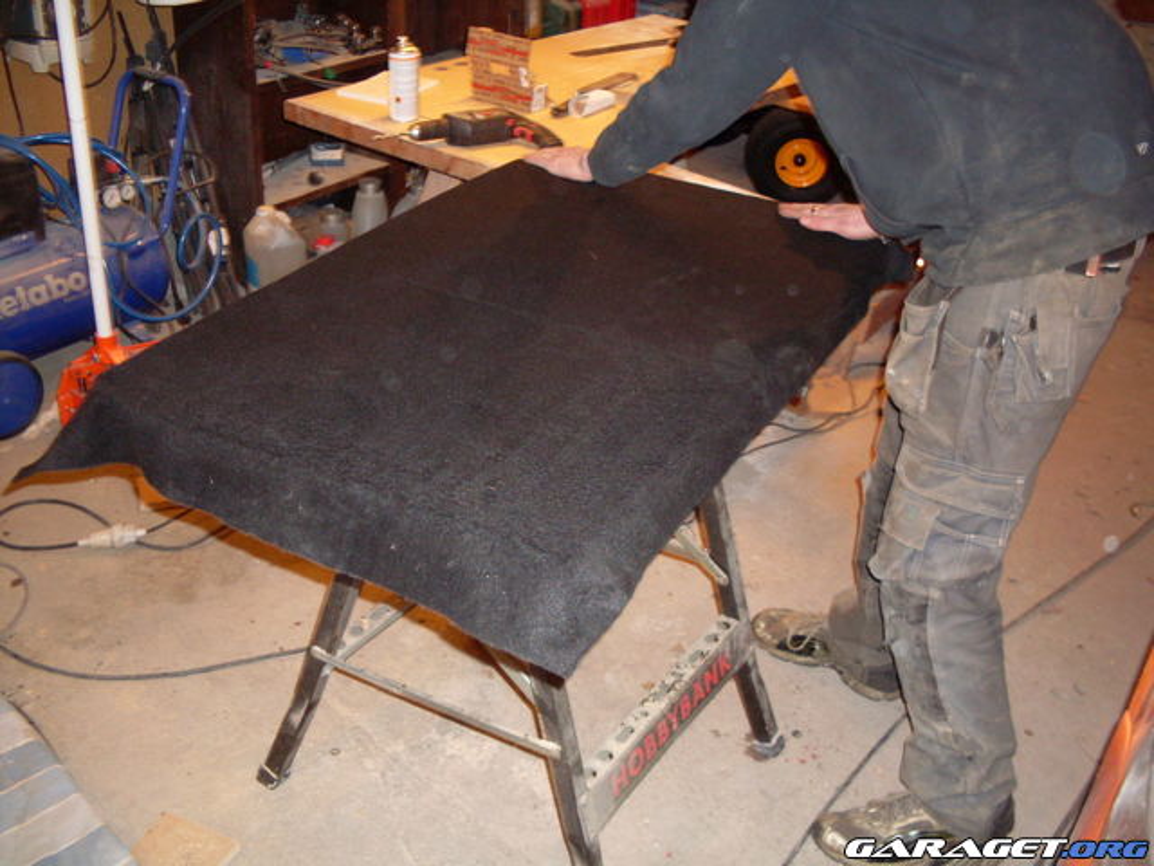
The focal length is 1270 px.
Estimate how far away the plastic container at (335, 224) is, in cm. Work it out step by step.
Edge pixels: (332, 204), (332, 243)
Real size ≈ 12.2 cm
Size in the image = 243 - 204 = 39 px
Depth = focal length × real size / size in the image = 1270 × 12.2 / 39 = 397.3 cm
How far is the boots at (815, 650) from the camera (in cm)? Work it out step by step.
Edge pixels: (751, 620), (899, 688)
Real size ≈ 30.3 cm
Size in the image = √((899 - 751)² + (688 - 620)²) = 163 px
Depth = focal length × real size / size in the image = 1270 × 30.3 / 163 = 236.1 cm
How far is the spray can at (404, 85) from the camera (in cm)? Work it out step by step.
Edge pixels: (405, 35), (400, 124)
Real size ≈ 18.4 cm
Size in the image = √((405 - 400)² + (124 - 35)²) = 89 px
Depth = focal length × real size / size in the image = 1270 × 18.4 / 89 = 262.6 cm
